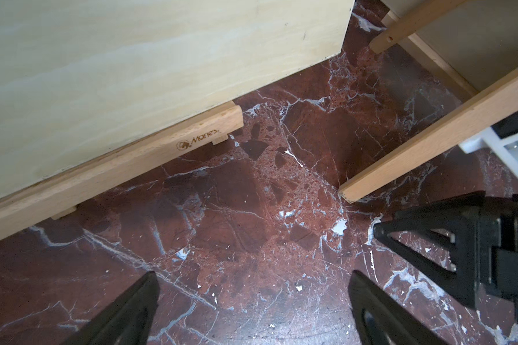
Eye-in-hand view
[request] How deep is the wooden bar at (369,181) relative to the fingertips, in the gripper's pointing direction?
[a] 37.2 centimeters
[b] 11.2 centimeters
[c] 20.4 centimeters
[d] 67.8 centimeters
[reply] [b] 11.2 centimeters
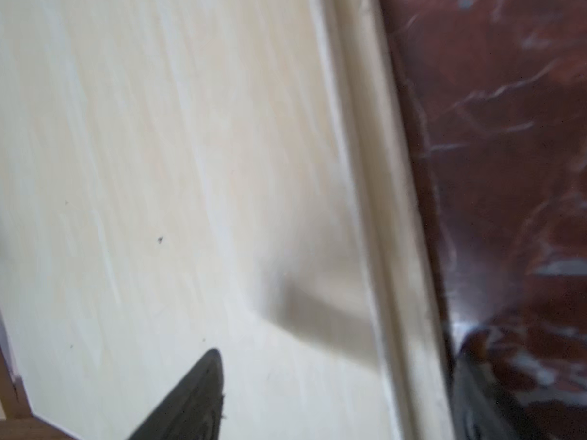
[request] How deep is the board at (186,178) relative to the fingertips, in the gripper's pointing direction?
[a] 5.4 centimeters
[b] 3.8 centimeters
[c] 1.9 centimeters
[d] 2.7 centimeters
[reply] [b] 3.8 centimeters
